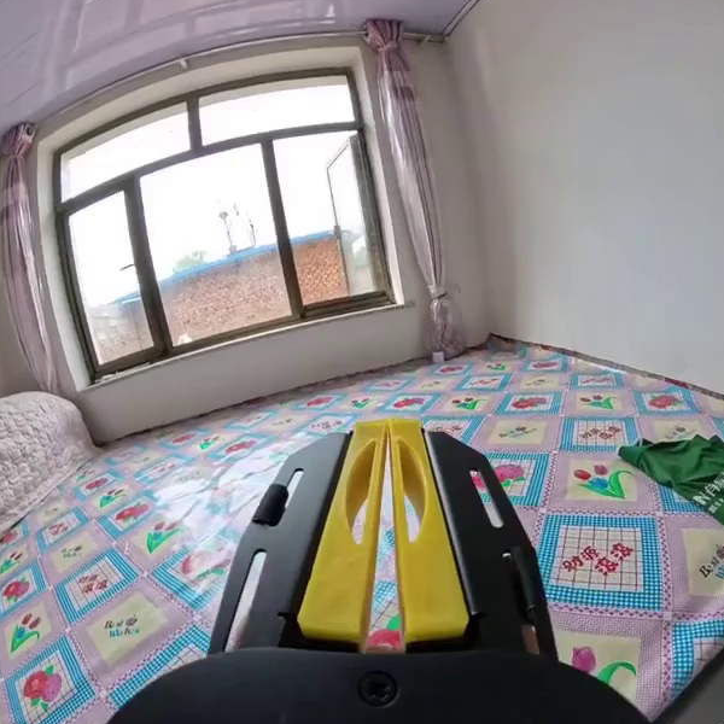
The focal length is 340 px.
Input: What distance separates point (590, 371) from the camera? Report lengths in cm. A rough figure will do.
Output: I'd estimate 152 cm.
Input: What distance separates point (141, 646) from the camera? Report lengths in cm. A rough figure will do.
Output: I'd estimate 47 cm.
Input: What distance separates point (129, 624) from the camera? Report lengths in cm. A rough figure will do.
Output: I'd estimate 53 cm.
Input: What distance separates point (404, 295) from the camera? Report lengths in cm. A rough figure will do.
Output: I'd estimate 235 cm.
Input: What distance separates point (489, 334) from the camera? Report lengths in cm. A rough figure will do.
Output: I'd estimate 253 cm.
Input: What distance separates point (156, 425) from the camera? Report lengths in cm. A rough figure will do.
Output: I'd estimate 213 cm.
